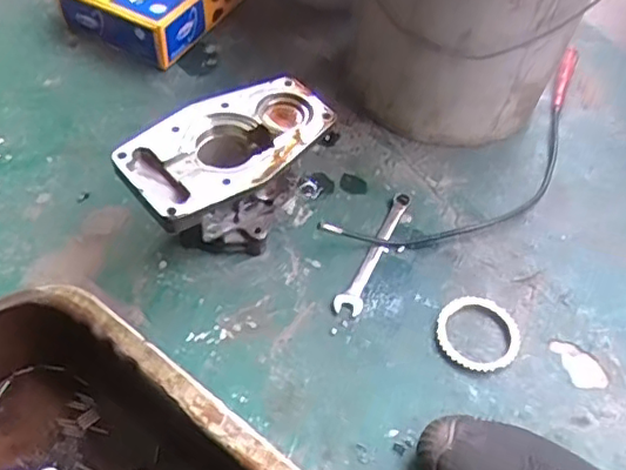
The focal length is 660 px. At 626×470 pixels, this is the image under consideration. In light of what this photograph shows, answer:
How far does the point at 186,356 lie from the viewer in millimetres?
594

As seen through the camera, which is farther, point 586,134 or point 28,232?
point 586,134

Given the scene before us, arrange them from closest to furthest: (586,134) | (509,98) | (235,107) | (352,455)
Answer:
(352,455), (235,107), (509,98), (586,134)

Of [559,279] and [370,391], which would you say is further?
[559,279]

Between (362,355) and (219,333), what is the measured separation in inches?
5.34

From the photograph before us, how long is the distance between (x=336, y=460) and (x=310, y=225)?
0.785 ft

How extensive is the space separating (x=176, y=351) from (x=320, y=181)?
251 mm

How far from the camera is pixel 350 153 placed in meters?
0.756

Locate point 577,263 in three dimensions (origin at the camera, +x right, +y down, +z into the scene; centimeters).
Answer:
(27.8, 3.0, 69.0)

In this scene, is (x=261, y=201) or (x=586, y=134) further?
(x=586, y=134)

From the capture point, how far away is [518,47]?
646 millimetres

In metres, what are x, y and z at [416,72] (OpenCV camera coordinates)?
(0.111, -0.174, 0.702)

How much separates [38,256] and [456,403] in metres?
0.423

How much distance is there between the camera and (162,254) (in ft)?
2.146

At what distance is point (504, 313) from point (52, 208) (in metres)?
0.470

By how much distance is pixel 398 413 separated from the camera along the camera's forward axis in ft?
1.917

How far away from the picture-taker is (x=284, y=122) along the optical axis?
0.619 m

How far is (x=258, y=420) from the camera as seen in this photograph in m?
0.570

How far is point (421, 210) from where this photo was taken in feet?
2.358

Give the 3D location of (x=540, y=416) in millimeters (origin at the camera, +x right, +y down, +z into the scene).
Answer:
(205, 163, 590)

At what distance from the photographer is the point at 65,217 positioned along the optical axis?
669 millimetres

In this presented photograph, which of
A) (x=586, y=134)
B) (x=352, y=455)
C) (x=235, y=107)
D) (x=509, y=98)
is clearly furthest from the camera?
(x=586, y=134)

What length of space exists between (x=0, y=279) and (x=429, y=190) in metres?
0.452
